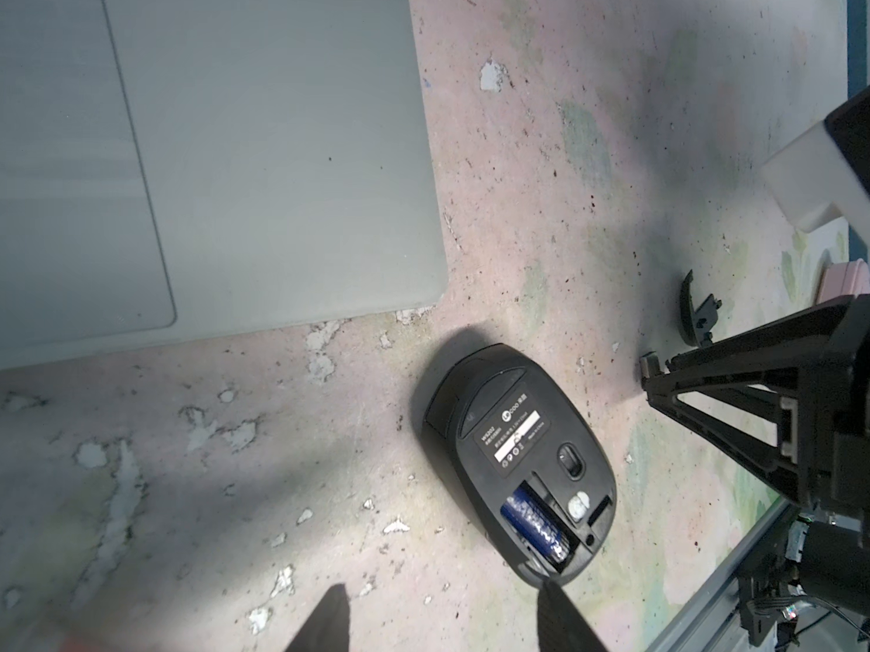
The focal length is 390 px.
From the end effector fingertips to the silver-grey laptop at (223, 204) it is 10.7 cm.
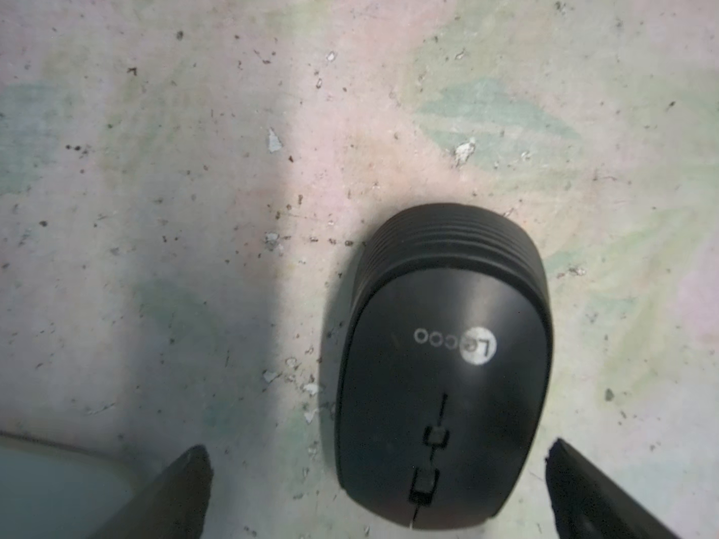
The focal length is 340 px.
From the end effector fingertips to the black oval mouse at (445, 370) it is 3.2 cm.
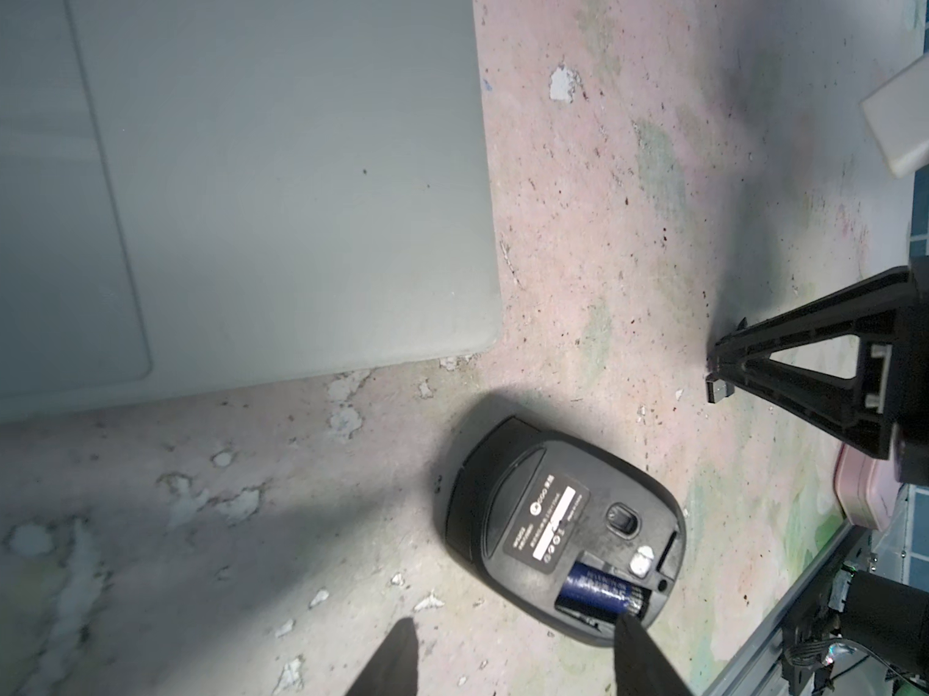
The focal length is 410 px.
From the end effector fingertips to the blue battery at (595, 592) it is 4.5 cm.
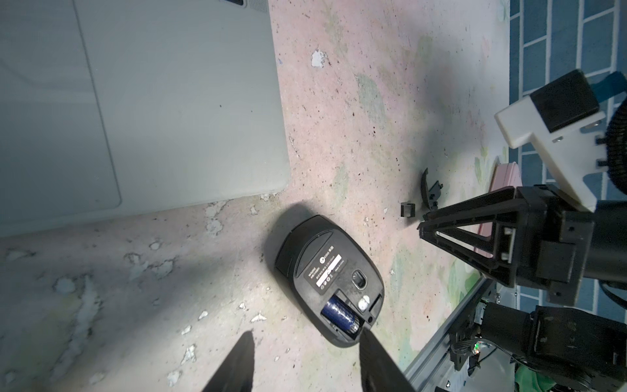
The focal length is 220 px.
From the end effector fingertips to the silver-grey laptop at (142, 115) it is 11.2 cm.
